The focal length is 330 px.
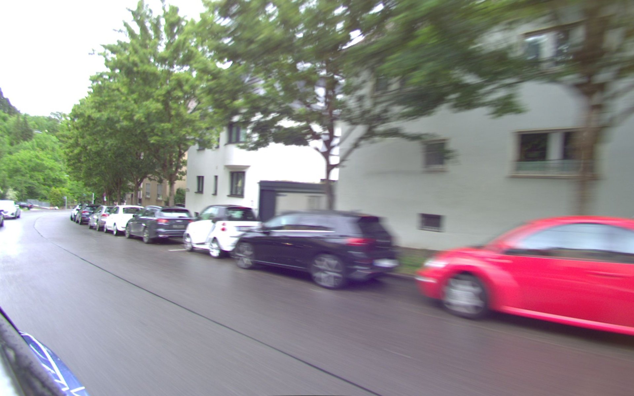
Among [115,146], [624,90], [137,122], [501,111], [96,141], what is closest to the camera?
[624,90]

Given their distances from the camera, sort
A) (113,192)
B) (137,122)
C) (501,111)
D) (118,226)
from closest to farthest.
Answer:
(501,111)
(137,122)
(118,226)
(113,192)

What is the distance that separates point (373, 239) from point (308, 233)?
1366 mm

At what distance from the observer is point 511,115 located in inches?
393

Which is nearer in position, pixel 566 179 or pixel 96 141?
pixel 566 179

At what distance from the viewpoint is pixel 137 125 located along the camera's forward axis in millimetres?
14342

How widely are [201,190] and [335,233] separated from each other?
1916 cm

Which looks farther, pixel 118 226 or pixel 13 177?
pixel 13 177

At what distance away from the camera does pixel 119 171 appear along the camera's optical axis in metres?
25.9

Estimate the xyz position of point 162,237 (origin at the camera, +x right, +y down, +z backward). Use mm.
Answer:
(-5567, 1448, -12232)

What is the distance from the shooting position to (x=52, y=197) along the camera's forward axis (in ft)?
237

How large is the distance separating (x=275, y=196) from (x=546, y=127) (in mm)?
11889

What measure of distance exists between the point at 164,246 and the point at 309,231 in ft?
26.3

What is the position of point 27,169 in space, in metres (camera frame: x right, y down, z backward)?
(-64.17, -6.13, -74.38)

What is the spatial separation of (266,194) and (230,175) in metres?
3.74

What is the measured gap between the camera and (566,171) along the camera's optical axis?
30.0 feet

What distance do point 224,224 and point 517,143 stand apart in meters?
9.05

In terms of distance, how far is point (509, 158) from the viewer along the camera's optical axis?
999 cm

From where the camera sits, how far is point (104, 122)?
15666mm

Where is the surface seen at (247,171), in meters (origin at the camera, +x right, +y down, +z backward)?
(-3.67, -1.41, -18.72)

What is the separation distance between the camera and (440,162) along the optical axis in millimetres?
11447

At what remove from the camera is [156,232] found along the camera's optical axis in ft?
40.6
